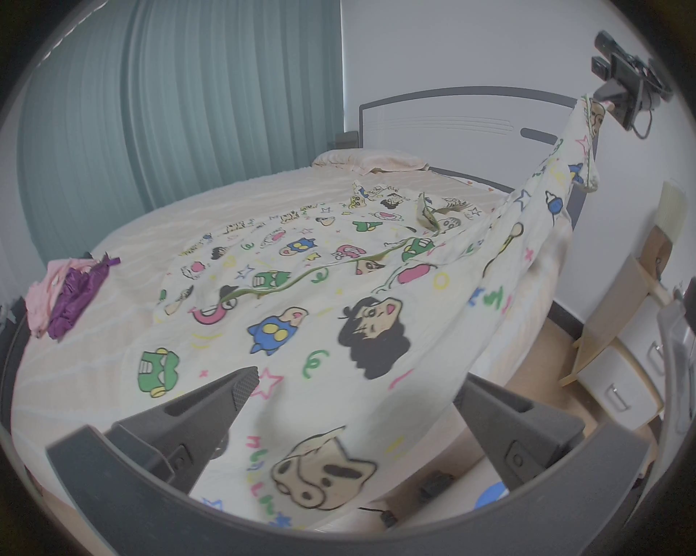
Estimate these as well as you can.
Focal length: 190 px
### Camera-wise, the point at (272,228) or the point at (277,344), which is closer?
the point at (277,344)

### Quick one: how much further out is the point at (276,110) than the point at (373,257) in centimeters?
89.7 centimeters

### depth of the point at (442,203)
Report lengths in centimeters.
33.3 centimeters

